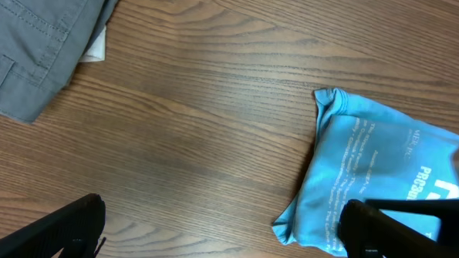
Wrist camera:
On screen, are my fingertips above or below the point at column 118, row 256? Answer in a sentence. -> In the image, the fingertips are above the point at column 118, row 256.
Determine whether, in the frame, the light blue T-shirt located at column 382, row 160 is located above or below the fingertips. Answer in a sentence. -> In the frame, the light blue T-shirt located at column 382, row 160 is above the fingertips.
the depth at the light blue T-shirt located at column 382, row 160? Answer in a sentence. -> The distance between the camera and the light blue T-shirt comes out to 29.6cm.
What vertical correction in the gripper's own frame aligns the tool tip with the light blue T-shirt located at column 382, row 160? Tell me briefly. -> It's 10.1cm down in the gripper's frame.
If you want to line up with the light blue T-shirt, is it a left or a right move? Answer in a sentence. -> To line up with the light blue T-shirt, the gripper must shift right.
